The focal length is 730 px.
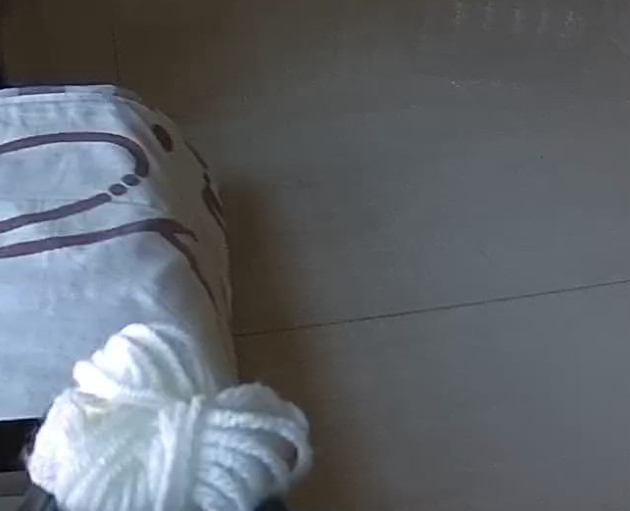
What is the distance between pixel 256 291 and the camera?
2.181ft

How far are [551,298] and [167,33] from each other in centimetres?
63.5

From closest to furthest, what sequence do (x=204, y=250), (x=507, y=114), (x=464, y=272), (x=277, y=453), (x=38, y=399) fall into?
1. (x=277, y=453)
2. (x=38, y=399)
3. (x=204, y=250)
4. (x=464, y=272)
5. (x=507, y=114)

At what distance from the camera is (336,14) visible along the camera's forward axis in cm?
106.8

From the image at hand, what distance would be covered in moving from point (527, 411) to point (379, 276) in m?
0.191

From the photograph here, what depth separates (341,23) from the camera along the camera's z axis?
3.428ft

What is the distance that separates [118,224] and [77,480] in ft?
1.208

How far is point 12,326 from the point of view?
391mm

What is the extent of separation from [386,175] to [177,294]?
416 millimetres

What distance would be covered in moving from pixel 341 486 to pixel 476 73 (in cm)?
65.1

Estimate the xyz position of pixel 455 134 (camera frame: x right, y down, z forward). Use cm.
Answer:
(17.4, -14.7, 87.3)

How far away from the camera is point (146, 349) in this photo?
0.404 ft

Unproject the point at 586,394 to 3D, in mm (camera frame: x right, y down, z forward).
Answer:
(251, 120, 622)

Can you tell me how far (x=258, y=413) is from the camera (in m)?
0.121

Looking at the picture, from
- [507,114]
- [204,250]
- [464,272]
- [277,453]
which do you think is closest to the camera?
[277,453]

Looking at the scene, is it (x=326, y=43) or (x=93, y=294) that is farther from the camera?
(x=326, y=43)

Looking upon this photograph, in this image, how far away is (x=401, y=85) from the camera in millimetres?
936

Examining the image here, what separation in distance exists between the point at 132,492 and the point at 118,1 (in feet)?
3.538

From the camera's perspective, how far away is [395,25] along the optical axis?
3.472ft

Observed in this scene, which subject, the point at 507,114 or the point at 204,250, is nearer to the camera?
the point at 204,250

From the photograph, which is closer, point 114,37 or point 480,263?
point 480,263

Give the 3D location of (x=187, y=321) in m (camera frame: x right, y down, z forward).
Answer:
(-0.075, 0.039, 0.423)

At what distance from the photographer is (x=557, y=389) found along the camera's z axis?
0.622 meters
